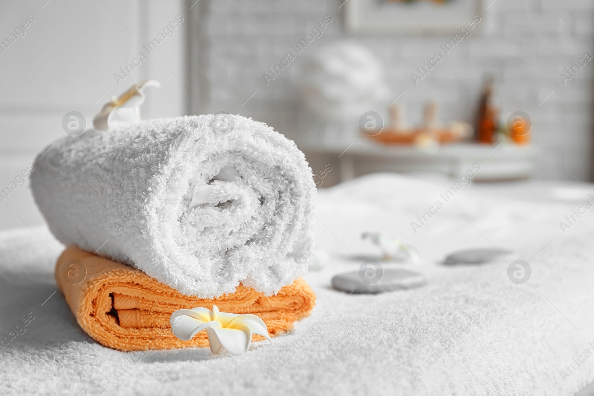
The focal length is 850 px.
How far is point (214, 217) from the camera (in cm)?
64.6
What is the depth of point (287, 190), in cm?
66.9
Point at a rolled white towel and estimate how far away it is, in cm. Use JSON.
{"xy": [185, 202], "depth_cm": 65.0}
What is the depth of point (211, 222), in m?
0.65
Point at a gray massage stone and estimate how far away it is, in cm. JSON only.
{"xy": [381, 286], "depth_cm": 82.8}
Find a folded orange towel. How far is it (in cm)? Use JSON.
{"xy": [153, 303], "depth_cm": 66.2}
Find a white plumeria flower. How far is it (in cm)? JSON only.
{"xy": [219, 327], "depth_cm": 63.3}
